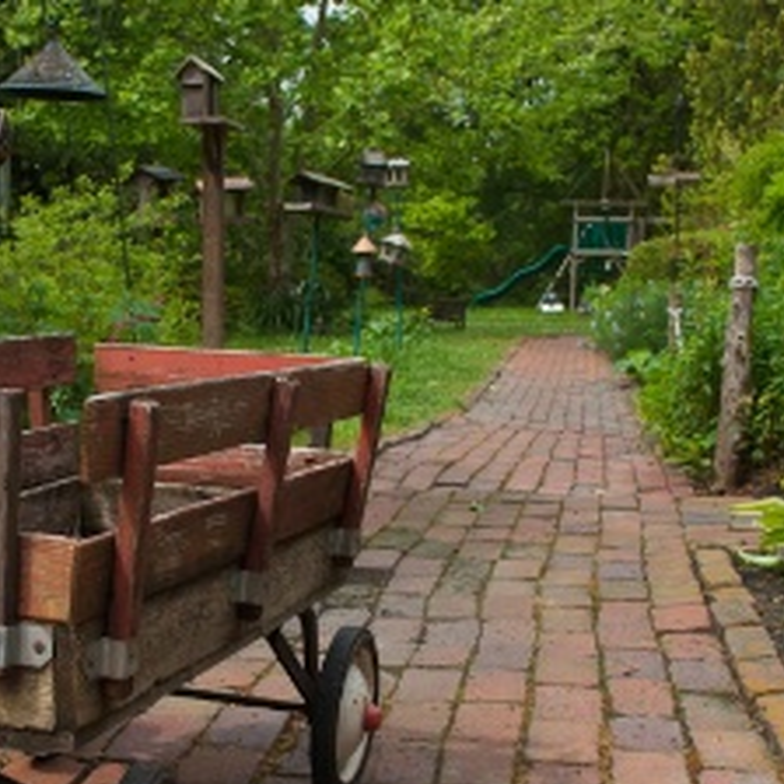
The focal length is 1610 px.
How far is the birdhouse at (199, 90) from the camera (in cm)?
818.0
